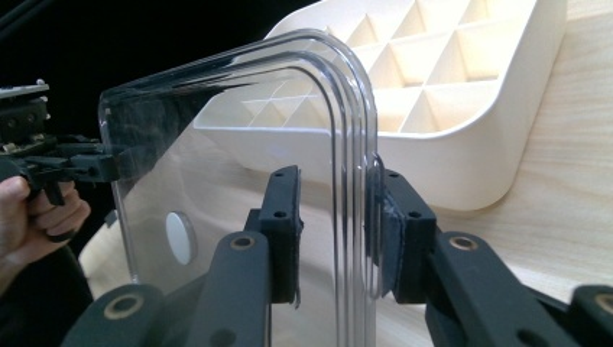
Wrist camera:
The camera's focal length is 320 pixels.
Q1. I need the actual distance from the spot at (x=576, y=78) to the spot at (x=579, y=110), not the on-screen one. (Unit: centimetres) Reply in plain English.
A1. The straight-line distance between the spot at (x=576, y=78) and the spot at (x=579, y=110) is 3.0 cm.

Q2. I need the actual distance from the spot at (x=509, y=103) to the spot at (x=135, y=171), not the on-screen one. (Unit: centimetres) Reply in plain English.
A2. The straight-line distance between the spot at (x=509, y=103) and the spot at (x=135, y=171) is 27.5 cm.

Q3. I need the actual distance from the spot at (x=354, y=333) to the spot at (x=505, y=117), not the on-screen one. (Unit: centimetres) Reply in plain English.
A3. The straight-line distance between the spot at (x=354, y=333) and the spot at (x=505, y=117) is 11.9 cm.

